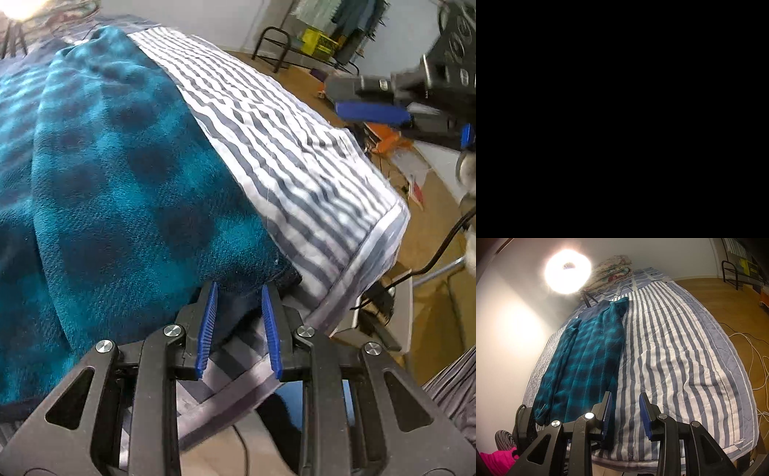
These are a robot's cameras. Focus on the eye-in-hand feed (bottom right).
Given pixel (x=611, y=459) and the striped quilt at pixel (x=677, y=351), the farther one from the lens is the striped quilt at pixel (x=677, y=351).
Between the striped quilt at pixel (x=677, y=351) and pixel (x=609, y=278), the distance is one hundred thirty centimetres.
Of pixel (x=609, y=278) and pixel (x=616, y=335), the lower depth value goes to pixel (x=616, y=335).
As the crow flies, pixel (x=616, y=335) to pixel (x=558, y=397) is twenty-seven centimetres.
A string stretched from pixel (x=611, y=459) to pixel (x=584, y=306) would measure one hundred sixteen centimetres.
